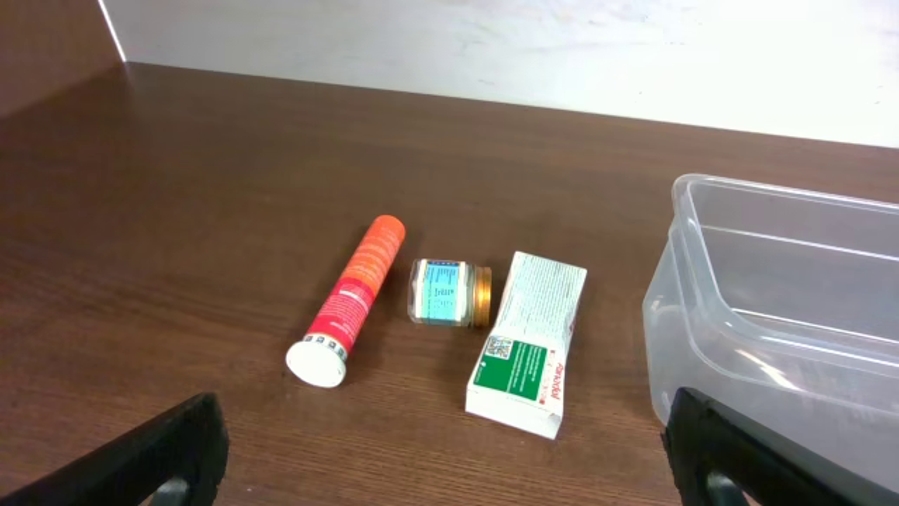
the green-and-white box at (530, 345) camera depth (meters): 0.26
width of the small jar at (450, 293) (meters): 0.05
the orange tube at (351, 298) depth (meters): 0.28
